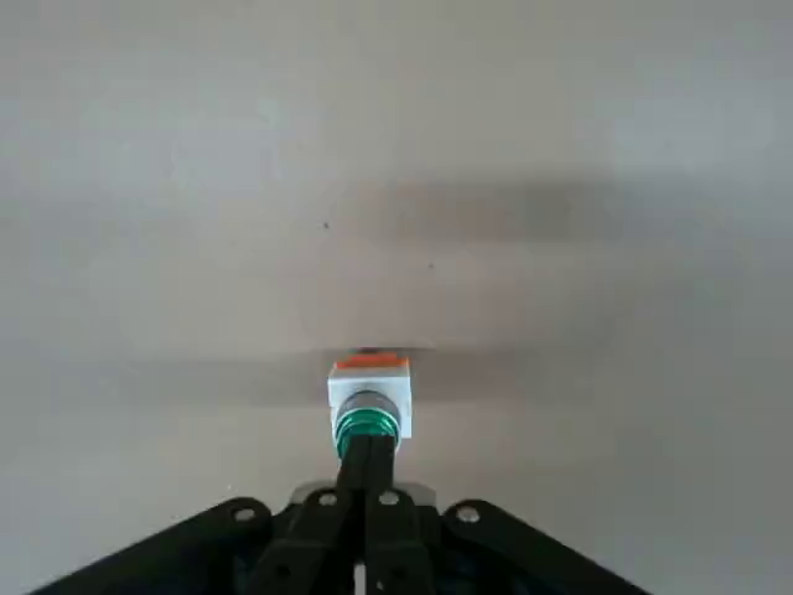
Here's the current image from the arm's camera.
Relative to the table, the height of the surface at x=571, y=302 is 0.000 m.
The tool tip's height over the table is 0.107 m.
